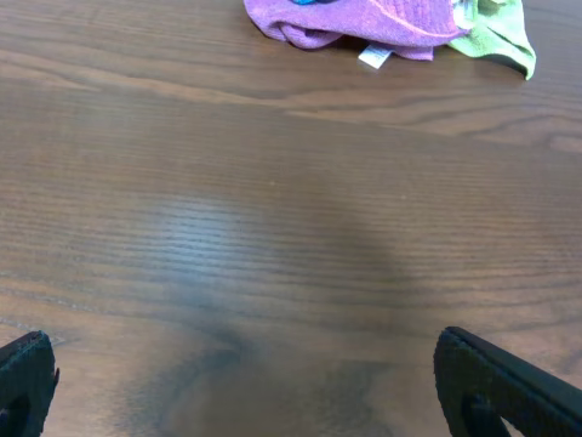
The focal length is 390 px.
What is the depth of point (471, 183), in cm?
28.2
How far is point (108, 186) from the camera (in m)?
0.242
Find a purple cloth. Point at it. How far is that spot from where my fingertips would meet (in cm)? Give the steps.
Where the fingertips would meet: pixel (235, 361), depth ≈ 9.5 cm
Purple cloth: pixel (411, 24), depth ≈ 32.7 cm
Ahead = object depth - fingertip depth = 32.7 - 9.5 = 23.2 cm
Right of the fingertips ≈ 14.7 cm
Down from the fingertips ≈ -19.5 cm
Straight-line distance = √(ahead² + right² + down²) = √(23.2² + 14.7² + (-19.5)²) = 33.7 cm
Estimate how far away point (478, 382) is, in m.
0.078
